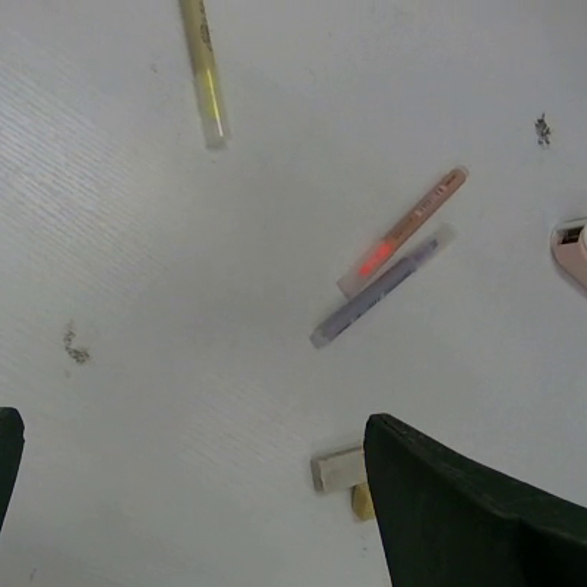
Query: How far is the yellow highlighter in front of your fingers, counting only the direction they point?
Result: About 0.228m.
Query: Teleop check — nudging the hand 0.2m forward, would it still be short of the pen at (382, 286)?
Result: nope
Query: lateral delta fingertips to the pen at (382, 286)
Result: From here, 0.110m right.
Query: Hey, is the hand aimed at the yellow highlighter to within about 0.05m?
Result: yep
